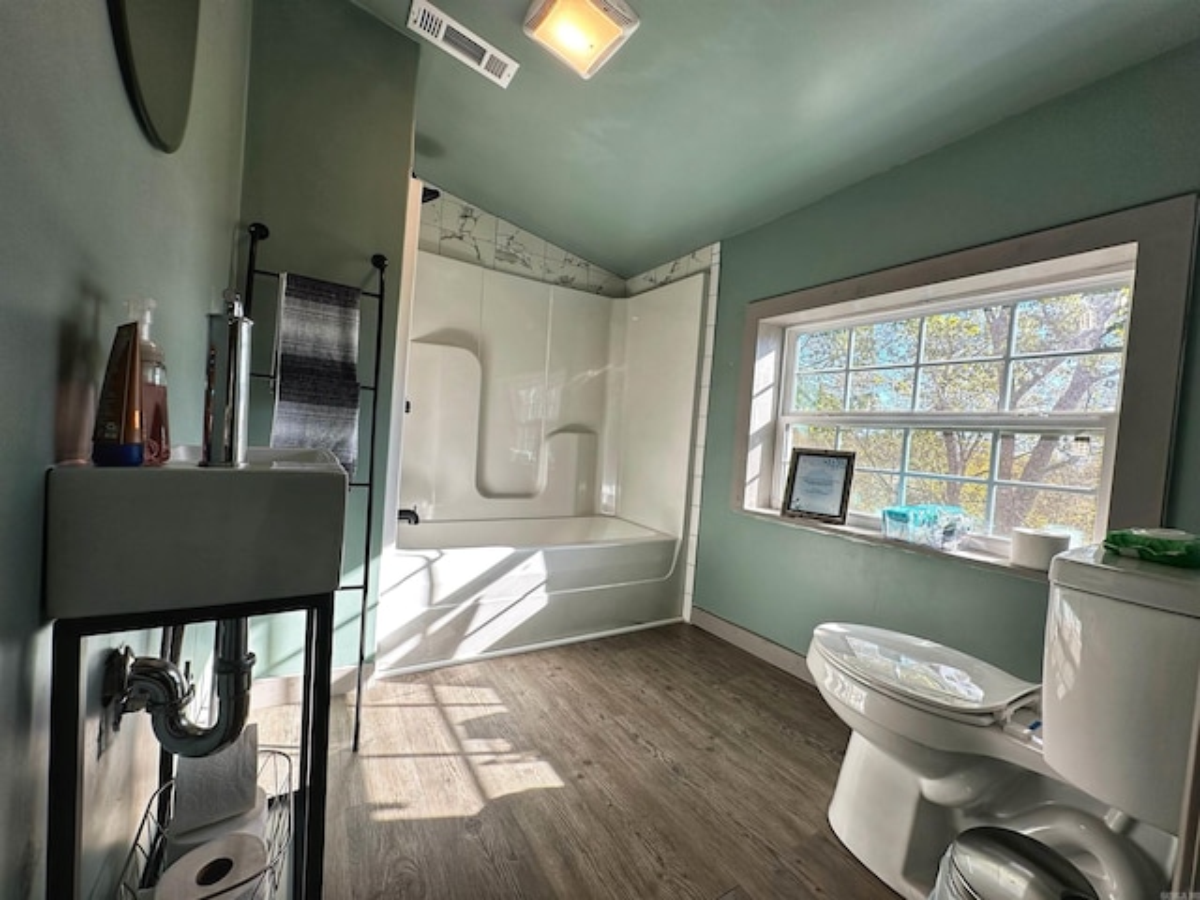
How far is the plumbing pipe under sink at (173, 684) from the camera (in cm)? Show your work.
Opposite edges: (104, 689), (251, 689)
Physical size ≈ 23.4 cm
Apparent size = 251 - 104 = 147 px
Focal length ≈ 510 px
Distance from the camera = focal length × physical size / apparent size = 510 × 23.4 / 147 = 81.2 cm
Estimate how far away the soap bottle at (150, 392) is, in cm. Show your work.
Opposite edges: (144, 300), (159, 464)
Physical size ≈ 23.2 cm
Apparent size = √((159 - 144)² + (464 - 300)²) = 165 px
Distance from the camera = focal length × physical size / apparent size = 510 × 23.2 / 165 = 71.7 cm
